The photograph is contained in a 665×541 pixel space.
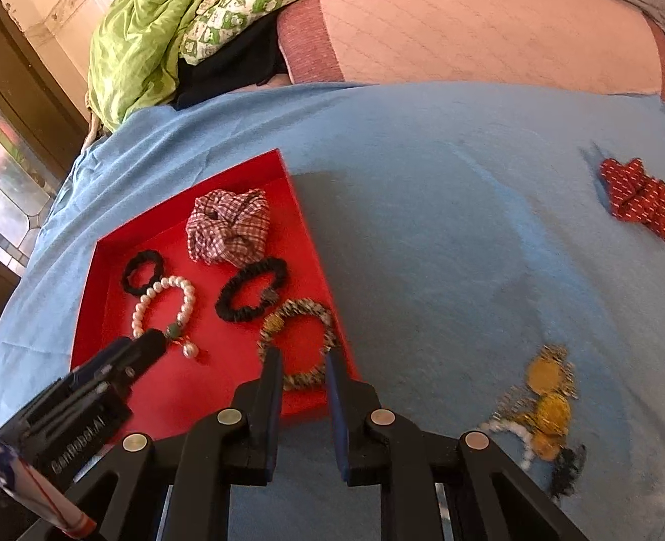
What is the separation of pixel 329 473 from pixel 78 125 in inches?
49.34

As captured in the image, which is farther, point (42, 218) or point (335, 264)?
point (42, 218)

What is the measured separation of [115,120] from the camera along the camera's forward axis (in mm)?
487

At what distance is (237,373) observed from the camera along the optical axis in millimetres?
196

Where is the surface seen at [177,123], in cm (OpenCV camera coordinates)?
(-24.3, -24.0, 41.1)

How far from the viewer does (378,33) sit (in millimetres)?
362

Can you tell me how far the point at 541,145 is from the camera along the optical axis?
24.9cm

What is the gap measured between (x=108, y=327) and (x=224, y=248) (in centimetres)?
16.1

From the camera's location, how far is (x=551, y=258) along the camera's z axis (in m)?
0.18

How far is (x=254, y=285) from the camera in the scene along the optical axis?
9.24 inches

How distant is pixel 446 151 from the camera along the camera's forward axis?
0.27 meters

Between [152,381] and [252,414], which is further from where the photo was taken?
[152,381]

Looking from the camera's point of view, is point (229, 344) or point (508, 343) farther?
point (229, 344)

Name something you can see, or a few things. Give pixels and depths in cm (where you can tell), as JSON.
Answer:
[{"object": "plaid scrunchie", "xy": [228, 227], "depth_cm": 24.0}, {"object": "red bow", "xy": [639, 195]}, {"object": "red tray", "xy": [115, 282], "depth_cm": 28.0}, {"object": "leopard-print hair tie", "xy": [300, 350]}, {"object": "blue cloth", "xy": [433, 231], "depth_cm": 22.7}, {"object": "pearl bracelet", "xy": [163, 305]}]

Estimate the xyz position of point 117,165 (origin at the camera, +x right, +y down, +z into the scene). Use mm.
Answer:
(-361, -184, 412)

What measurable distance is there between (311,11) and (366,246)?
0.42 meters

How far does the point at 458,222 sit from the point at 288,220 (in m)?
0.14

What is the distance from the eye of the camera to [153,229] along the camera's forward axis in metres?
0.30
